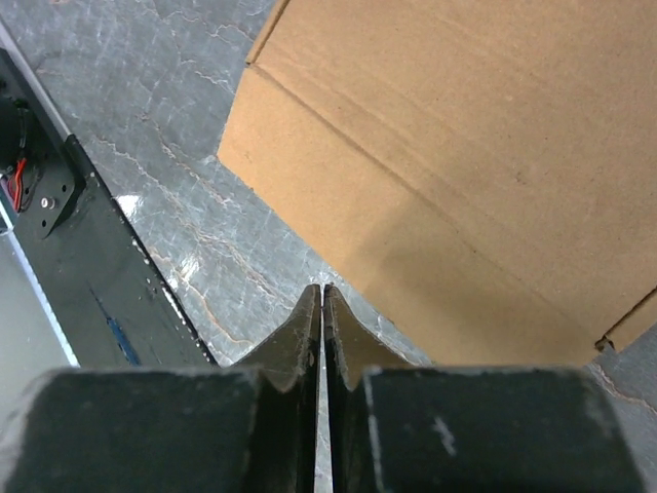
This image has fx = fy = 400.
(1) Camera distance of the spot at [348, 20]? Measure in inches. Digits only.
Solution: 6.2
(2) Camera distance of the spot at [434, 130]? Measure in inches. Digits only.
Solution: 5.5
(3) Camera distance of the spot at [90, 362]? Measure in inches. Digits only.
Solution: 12.3
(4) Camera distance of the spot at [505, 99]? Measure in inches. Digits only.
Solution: 5.1
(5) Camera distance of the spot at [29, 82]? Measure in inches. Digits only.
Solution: 14.2
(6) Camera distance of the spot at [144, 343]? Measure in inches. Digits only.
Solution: 11.3
